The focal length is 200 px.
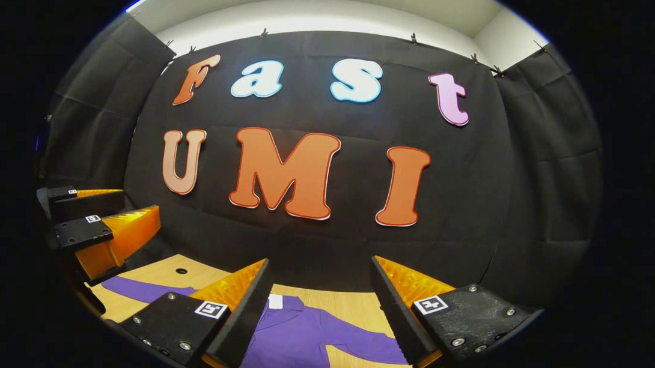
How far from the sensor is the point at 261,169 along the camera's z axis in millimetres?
586

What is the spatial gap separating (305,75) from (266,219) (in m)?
0.59

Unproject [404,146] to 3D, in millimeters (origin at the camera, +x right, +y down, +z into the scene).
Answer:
(250, -136, 577)

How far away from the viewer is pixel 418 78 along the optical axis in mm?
554

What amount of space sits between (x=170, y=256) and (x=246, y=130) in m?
0.85

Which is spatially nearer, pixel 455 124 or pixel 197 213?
pixel 455 124

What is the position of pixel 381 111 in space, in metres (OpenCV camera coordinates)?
(0.179, -0.262, 0.569)

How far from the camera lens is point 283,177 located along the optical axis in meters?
0.59

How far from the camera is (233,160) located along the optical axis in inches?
23.41

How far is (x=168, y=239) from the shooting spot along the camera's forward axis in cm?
66.1

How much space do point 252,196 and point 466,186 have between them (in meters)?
0.77

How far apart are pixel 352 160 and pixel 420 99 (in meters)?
0.36

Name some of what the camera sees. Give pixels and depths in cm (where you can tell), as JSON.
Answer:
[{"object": "small white tag", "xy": [275, 301], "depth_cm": 54.1}, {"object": "wooden counter", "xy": [164, 274]}]

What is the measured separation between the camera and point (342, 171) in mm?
586

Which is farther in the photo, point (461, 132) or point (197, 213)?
point (197, 213)

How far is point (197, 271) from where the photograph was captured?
610 mm

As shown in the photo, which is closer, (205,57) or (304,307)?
(304,307)

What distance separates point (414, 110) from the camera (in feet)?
1.85
